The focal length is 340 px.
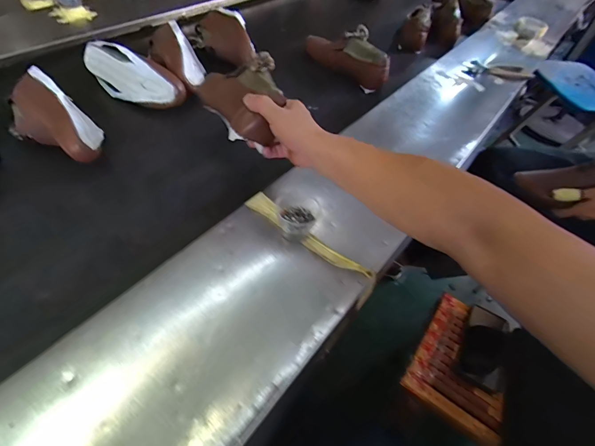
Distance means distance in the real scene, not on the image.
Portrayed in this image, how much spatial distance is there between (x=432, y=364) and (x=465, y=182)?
430 millimetres

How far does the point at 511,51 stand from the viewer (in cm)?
117.0

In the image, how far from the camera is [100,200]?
56.0 cm

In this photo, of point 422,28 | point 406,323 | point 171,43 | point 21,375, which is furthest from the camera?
point 406,323

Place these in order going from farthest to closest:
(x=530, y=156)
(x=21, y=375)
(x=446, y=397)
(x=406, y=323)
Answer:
(x=406, y=323)
(x=530, y=156)
(x=446, y=397)
(x=21, y=375)

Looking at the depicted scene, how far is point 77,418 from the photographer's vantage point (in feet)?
1.103

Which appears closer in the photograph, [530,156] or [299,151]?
[299,151]

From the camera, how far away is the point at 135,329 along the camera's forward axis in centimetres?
39.4

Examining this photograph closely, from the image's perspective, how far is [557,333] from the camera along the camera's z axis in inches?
10.53

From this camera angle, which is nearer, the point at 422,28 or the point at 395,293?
the point at 422,28

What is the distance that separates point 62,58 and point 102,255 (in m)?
0.624

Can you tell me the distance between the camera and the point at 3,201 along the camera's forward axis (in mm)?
549

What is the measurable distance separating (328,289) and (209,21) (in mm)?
833

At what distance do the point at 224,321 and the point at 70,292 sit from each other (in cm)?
21.8

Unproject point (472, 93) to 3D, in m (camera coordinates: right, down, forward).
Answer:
(0.441, -0.327, 0.857)

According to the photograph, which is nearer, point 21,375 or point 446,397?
point 21,375

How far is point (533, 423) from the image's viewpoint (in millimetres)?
580

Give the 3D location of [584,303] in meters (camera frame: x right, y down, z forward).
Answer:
(0.213, 0.060, 0.252)

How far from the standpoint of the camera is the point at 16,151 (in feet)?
2.004

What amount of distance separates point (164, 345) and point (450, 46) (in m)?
1.363

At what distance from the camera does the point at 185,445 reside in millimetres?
334

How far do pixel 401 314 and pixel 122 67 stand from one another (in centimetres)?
112.9

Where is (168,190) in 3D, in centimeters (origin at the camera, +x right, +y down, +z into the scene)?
(-22.2, -5.6, 58.4)
